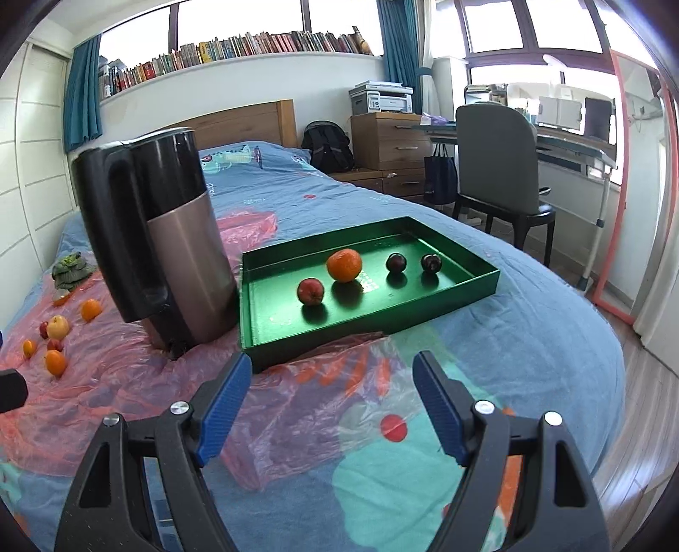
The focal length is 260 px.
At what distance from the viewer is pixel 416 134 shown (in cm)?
160.6

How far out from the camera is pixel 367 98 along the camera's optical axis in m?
1.483

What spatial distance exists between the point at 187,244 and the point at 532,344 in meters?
0.356

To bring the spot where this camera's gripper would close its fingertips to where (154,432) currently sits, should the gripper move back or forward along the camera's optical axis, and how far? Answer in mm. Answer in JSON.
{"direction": "back", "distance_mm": 73}

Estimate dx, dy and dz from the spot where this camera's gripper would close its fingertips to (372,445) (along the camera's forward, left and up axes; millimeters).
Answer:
(28, -28, -76)

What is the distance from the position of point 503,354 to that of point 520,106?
70.94 inches

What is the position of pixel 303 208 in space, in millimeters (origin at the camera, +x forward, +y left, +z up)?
(665, 76, 201)

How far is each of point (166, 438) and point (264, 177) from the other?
1.321 meters

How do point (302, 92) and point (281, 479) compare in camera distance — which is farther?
point (302, 92)

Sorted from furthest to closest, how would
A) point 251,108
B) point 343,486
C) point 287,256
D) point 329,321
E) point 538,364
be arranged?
point 251,108 → point 287,256 → point 329,321 → point 538,364 → point 343,486

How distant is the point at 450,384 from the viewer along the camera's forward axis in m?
0.083

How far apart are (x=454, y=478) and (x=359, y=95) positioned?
2097mm

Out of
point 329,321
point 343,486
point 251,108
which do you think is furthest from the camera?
point 251,108

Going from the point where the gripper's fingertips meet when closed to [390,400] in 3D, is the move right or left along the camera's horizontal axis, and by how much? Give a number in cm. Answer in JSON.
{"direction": "right", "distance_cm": 4.5}

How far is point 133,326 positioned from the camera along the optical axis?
0.295m

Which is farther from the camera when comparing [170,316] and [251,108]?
[251,108]

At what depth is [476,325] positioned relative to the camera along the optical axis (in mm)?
243

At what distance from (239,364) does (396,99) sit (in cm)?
208.2

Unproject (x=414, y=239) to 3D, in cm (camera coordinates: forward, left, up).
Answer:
(43.7, -14.5, 8.0)

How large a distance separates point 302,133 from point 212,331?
184.4 centimetres

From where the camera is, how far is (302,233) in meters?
0.492

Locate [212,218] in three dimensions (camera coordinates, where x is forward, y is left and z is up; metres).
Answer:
(0.265, 0.133, 0.075)

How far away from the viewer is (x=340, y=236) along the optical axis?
0.429 m

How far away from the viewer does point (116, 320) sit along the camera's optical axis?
0.984 ft

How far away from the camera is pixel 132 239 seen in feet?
0.590

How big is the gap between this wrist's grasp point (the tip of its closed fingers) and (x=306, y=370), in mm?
81
